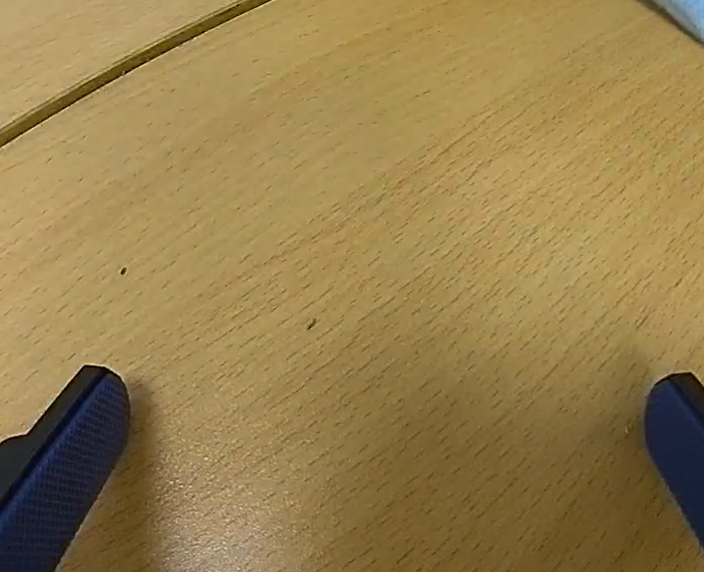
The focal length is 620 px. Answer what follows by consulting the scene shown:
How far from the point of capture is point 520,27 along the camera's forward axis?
16.7 cm

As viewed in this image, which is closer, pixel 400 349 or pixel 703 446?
pixel 703 446

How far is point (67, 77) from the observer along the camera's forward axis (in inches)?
6.18

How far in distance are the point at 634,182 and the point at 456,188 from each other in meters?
0.05

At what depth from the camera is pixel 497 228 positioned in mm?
136

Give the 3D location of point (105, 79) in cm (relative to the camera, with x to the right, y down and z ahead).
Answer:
(-7.1, -5.6, 15.7)

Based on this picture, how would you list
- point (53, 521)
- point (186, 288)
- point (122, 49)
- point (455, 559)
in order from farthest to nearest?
point (122, 49), point (186, 288), point (455, 559), point (53, 521)

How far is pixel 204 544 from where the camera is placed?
0.349ft

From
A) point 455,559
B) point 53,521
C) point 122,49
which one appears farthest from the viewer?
point 122,49

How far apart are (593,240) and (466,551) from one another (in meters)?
0.07

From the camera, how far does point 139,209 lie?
13.9 centimetres

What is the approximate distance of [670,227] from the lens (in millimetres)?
135

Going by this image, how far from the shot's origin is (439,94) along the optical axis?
0.15m

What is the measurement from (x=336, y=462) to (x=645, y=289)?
7.7cm

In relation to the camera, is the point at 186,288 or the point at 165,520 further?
the point at 186,288

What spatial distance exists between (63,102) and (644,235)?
0.16 meters

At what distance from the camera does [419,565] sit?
105 mm

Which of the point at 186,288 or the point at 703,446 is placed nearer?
the point at 703,446

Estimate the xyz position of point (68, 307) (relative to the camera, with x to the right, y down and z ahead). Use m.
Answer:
(-0.063, 0.006, 0.127)

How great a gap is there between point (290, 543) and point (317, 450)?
1.9 centimetres

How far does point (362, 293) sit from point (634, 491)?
2.76 inches

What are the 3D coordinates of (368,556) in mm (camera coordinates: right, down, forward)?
(2, 50, 106)

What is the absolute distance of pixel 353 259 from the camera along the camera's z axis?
133mm
